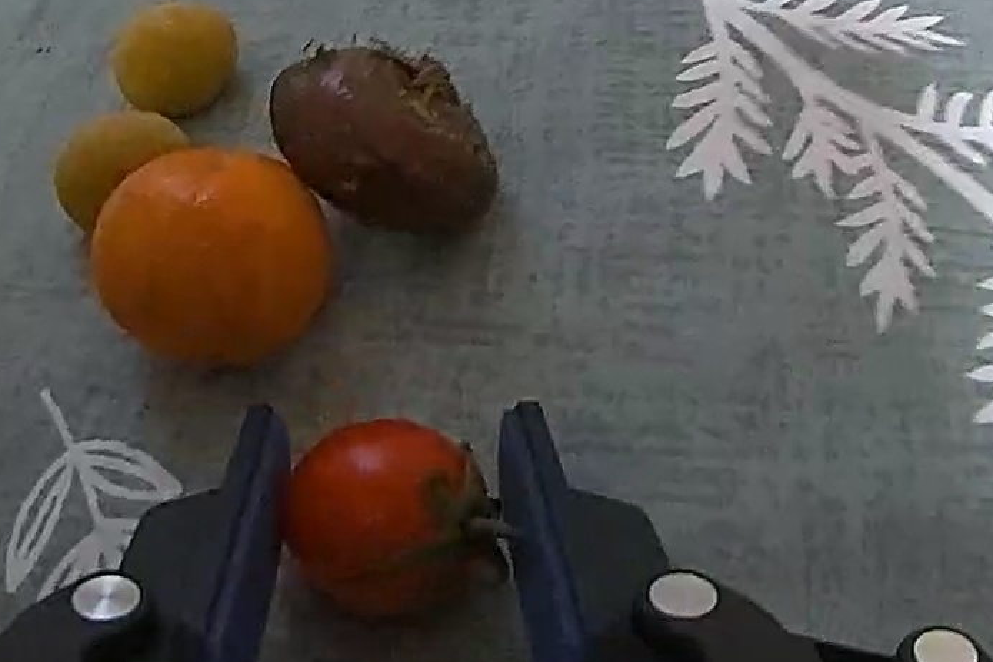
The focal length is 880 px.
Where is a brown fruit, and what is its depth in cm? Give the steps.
Location: (373, 130)
Edge pixels: (325, 49), (440, 233)
Size in pixels = sqrt((440 - 325)^2 + (233 - 49)^2) = 217 px
Real size ≈ 3.8 cm
Distance from the camera = focal length * real size / size in pixels = 880 * 3.8 / 217 = 15.4 cm
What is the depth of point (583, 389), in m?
0.14
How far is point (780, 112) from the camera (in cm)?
16.6
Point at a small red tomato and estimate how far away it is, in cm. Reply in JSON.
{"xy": [389, 516], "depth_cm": 10.1}
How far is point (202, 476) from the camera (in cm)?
13.8
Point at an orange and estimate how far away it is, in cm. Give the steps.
Location: (206, 246)
Edge pixels: (90, 257), (330, 257)
Size in pixels = 330 - 90 = 240 px
Real size ≈ 4.0 cm
Distance from the camera = focal length * real size / size in pixels = 880 * 4.0 / 240 = 14.7 cm
